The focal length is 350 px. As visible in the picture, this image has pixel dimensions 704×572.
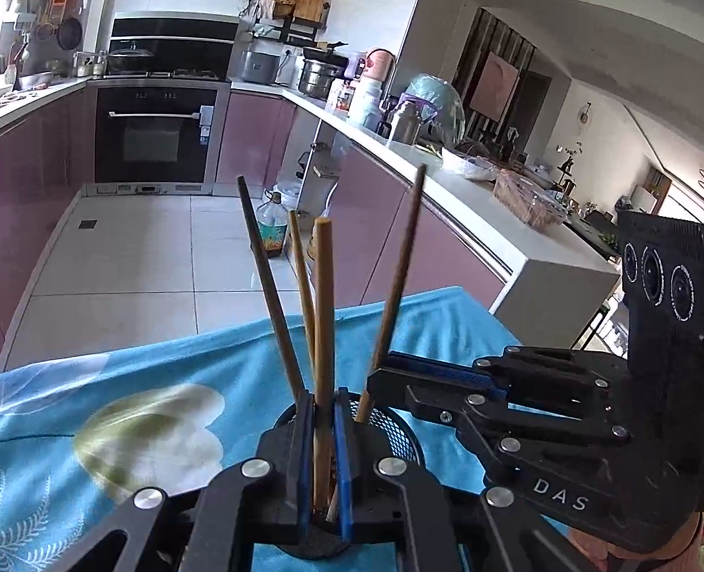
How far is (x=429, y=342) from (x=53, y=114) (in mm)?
1837

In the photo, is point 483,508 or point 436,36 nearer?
point 483,508

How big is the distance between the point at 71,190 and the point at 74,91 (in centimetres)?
61.4

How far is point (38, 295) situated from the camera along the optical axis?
105.0 centimetres

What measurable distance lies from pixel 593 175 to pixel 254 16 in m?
4.70

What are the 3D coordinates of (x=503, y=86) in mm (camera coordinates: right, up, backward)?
(1675, 2166, -3077)

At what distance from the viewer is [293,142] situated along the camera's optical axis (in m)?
1.84

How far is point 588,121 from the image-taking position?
3.63 meters

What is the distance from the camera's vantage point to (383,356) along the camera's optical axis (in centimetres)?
15.7

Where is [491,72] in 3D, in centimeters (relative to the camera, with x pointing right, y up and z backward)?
(149.1, 222.9, -294.4)

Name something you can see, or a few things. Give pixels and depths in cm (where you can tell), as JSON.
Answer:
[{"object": "pale chopstick", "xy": [323, 341], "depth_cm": 11.6}, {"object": "blue floral cloth", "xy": [34, 454]}, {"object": "oil bottle", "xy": [273, 224], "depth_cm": 169.4}, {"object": "oven", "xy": [155, 134], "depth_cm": 176.2}, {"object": "black mesh holder", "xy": [397, 432]}]

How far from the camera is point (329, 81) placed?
173.2 centimetres

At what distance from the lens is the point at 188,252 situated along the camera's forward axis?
5.340 feet

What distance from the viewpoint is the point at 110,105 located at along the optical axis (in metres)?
1.51

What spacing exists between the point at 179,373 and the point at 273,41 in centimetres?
266.2

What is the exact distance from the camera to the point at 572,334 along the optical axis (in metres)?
0.94

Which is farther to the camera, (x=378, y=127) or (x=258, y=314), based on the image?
(x=258, y=314)

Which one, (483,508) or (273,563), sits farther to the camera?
(273,563)
